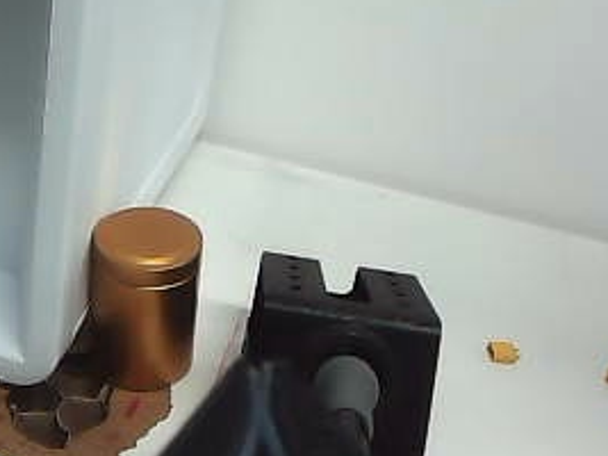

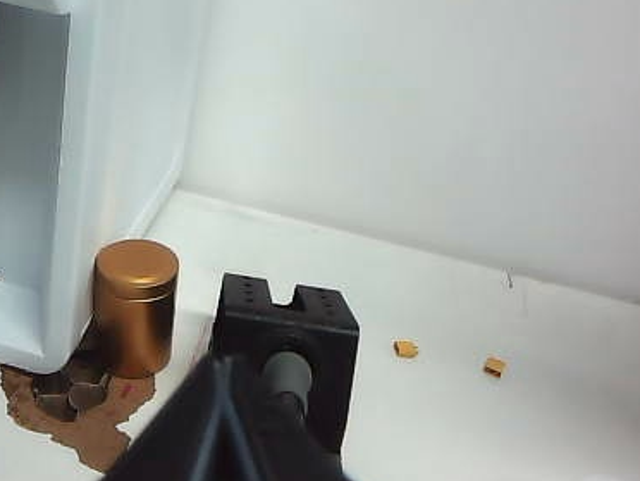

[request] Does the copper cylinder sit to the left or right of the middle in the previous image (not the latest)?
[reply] Left
